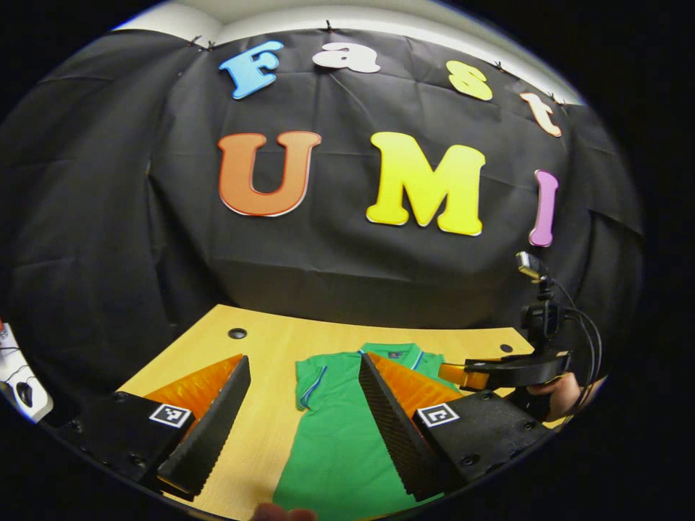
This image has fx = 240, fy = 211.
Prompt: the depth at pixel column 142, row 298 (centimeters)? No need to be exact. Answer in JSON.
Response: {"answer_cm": 49}

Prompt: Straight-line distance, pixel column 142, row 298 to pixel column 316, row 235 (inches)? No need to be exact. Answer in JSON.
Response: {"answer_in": 23}

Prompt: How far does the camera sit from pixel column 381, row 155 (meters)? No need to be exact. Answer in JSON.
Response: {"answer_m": 0.55}

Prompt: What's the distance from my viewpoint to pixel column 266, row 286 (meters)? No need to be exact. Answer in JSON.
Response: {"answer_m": 0.62}

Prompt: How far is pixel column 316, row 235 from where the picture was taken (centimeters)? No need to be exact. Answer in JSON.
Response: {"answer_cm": 59}

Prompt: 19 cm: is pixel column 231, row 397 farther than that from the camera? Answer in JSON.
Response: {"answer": false}

